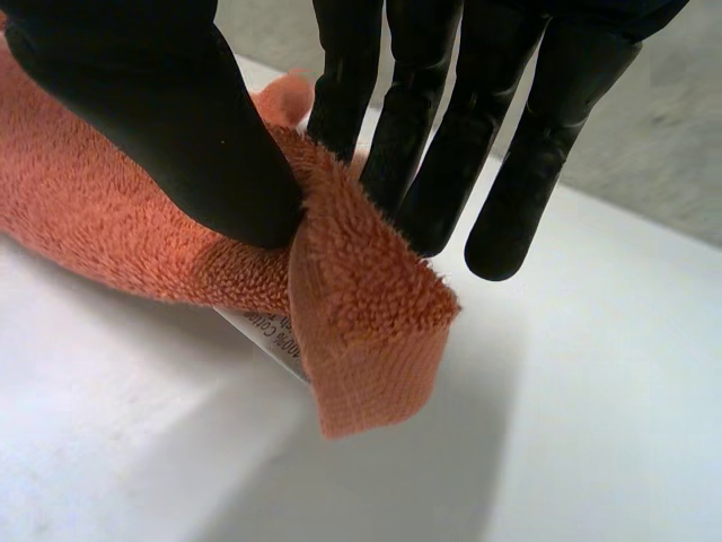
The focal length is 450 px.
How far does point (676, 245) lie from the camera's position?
48.4cm

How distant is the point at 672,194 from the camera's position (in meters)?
0.529

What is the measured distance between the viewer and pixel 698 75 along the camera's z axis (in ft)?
1.573

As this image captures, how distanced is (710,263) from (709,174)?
117 millimetres

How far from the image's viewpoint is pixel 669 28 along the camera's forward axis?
0.478m

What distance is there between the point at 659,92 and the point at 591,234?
0.652ft

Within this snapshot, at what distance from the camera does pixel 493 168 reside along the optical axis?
1.840 feet

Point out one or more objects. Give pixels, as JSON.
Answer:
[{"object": "white label", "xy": [265, 332]}]

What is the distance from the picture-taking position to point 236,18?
0.708 meters

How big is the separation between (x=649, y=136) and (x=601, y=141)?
0.049m

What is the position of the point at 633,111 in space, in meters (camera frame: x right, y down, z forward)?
(0.325, -0.183, 0.517)

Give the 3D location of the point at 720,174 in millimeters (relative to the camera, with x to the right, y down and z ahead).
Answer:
(414, -106, 501)

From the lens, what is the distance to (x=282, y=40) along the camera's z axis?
68.5 cm

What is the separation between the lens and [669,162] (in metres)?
0.519

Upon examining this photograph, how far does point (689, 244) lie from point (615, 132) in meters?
0.155
